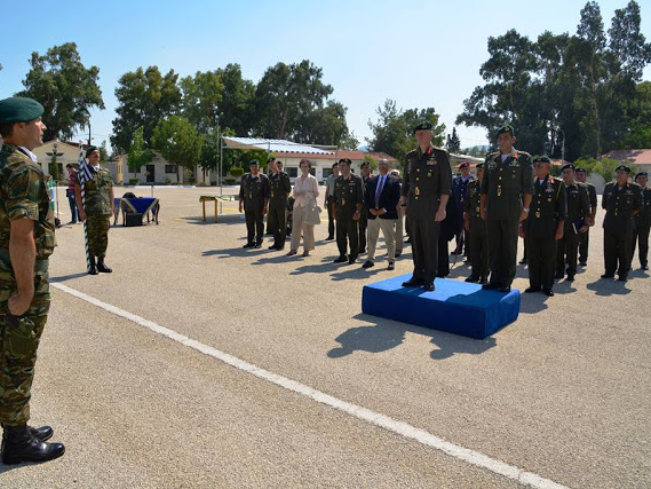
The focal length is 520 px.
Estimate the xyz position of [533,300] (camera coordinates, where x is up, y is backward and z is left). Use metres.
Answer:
(-0.79, -7.33, -2.94)

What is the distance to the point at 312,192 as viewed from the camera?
10843mm

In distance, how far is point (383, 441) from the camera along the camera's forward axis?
10.8 ft

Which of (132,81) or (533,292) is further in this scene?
(132,81)

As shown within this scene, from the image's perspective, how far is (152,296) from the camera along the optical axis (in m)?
7.16

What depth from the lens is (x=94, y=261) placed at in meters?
8.70

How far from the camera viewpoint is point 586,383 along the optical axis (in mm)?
4316

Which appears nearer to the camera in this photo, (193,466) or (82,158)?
(193,466)

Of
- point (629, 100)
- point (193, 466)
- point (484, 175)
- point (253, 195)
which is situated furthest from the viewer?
point (629, 100)

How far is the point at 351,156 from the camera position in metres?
72.5

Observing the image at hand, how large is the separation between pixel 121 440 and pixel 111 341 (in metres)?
2.12

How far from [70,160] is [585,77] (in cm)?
6339

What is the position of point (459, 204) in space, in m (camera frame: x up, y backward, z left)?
(0.81, -10.48, -2.71)

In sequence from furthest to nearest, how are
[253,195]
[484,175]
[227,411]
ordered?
1. [253,195]
2. [484,175]
3. [227,411]

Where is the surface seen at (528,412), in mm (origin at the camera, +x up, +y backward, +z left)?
(-1213, -3741, -1461)

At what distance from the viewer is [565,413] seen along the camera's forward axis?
374 cm

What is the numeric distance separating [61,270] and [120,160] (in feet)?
167

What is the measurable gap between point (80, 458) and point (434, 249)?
176 inches

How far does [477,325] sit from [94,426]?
3664 millimetres

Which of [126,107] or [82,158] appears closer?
[82,158]

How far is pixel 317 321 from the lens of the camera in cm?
603

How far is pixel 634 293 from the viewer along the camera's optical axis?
7.95 meters

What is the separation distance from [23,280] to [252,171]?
9336 mm
